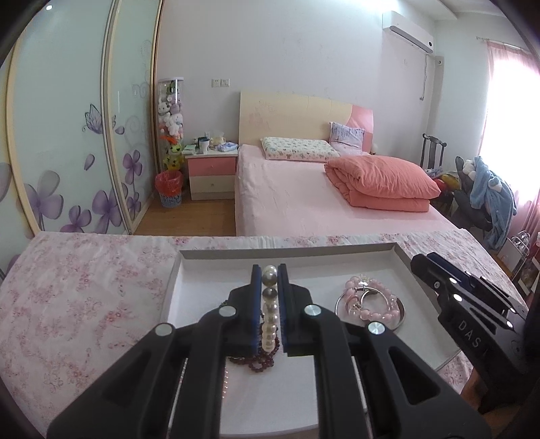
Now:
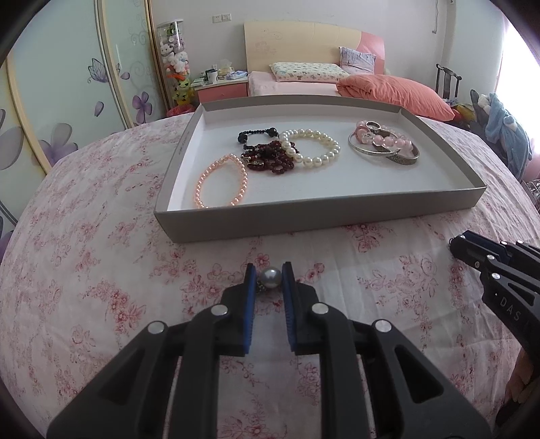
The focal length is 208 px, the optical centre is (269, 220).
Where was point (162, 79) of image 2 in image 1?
[156, 139]
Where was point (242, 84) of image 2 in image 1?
[232, 158]
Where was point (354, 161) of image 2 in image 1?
hidden
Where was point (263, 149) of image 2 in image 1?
hidden
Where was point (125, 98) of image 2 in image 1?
[116, 155]
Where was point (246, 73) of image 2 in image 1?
[237, 146]
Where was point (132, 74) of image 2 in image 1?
[127, 129]
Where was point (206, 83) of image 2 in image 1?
[197, 152]
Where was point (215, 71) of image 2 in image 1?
[207, 140]
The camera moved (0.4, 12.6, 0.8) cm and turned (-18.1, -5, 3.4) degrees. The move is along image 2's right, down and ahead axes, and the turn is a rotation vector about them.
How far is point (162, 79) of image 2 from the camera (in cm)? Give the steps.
In image 1: (156, 139)
Lens distortion: too large to triangulate
Depth ≈ 151.0 cm
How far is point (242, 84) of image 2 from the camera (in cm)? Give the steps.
In image 1: (232, 158)
Lens distortion: too large to triangulate
Depth ≈ 148.3 cm
